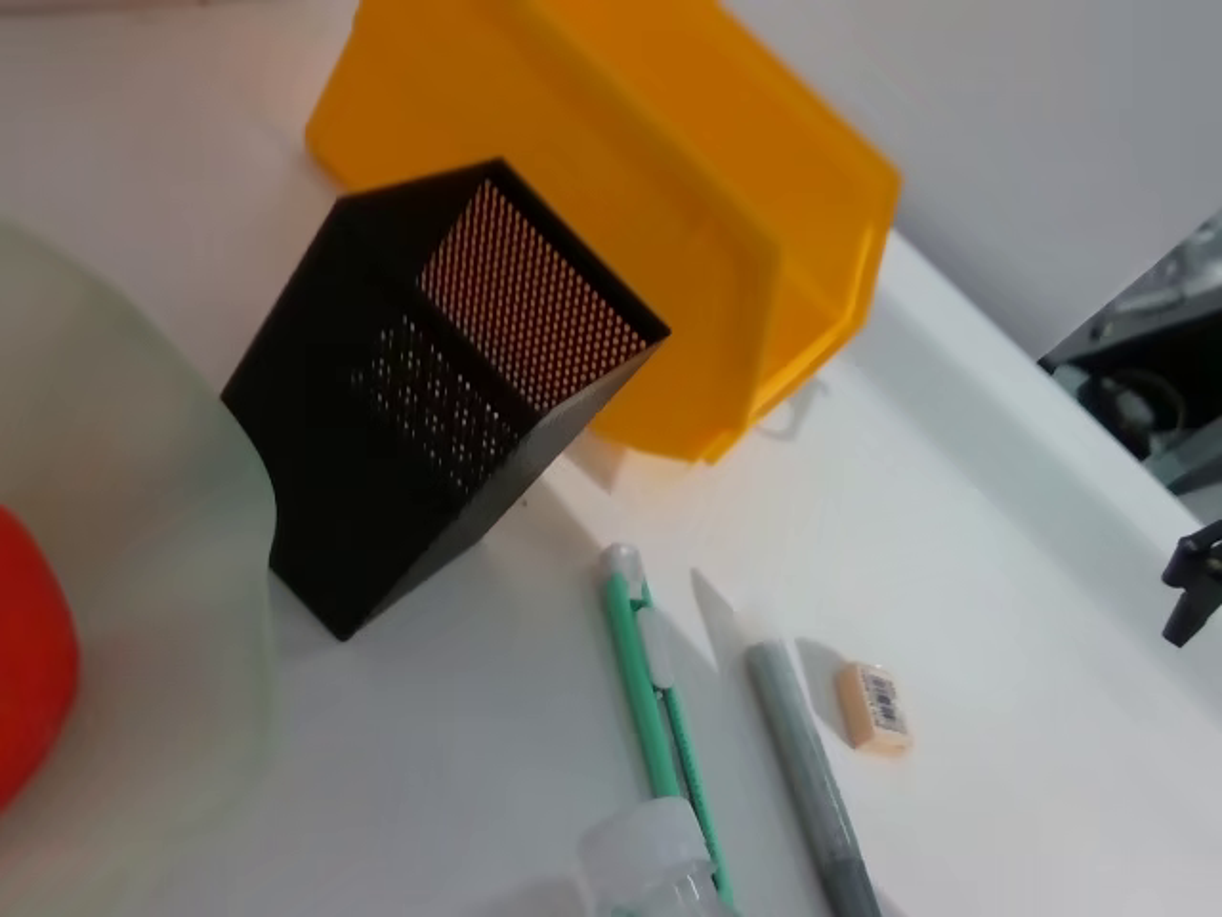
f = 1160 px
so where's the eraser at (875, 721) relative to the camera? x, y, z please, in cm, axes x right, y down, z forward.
(10.2, 9.5, 42.8)
